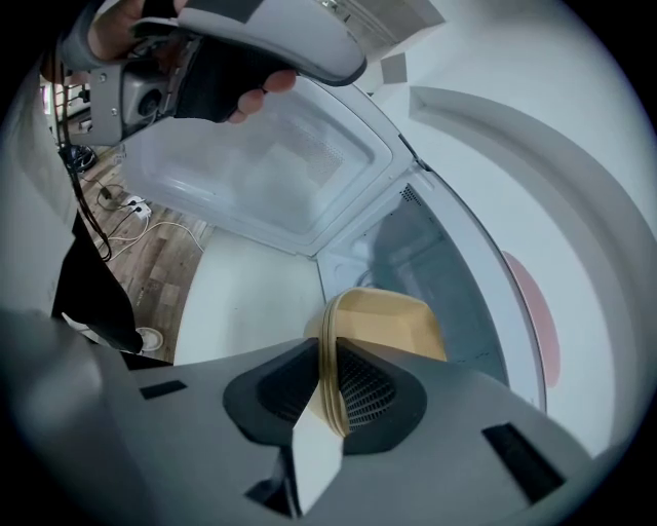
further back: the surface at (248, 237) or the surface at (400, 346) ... the surface at (248, 237)
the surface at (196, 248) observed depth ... 80.8 cm
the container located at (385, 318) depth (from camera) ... 17.0 cm
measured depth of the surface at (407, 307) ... 16.9 cm
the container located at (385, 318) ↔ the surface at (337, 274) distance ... 12.6 cm
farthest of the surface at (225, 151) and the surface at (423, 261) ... the surface at (423, 261)
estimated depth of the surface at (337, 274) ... 27.7 cm
